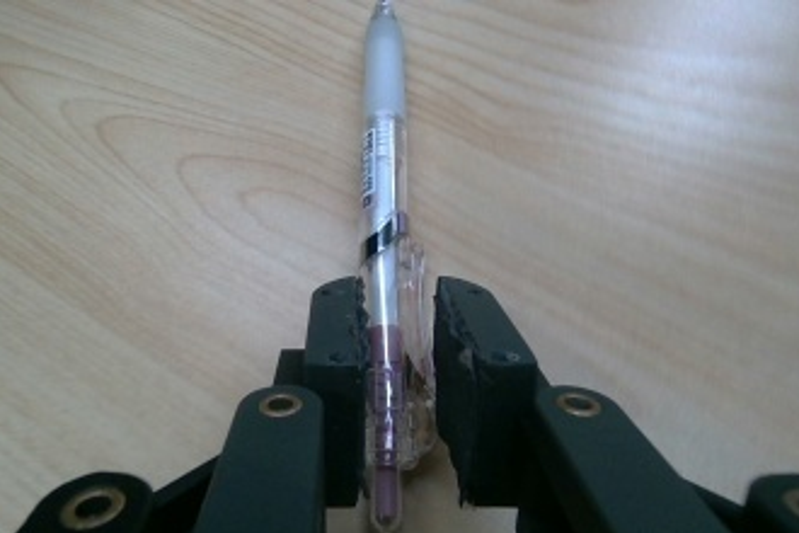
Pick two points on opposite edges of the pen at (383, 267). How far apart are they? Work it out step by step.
Physical size ~ 1.2 cm
Edge pixels: (361, 268), (422, 266)
Apparent size = sqrt((422 - 361)**2 + (268 - 266)**2) = 61 px
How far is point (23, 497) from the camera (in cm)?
10.4
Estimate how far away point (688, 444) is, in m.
0.105
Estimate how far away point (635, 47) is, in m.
0.159
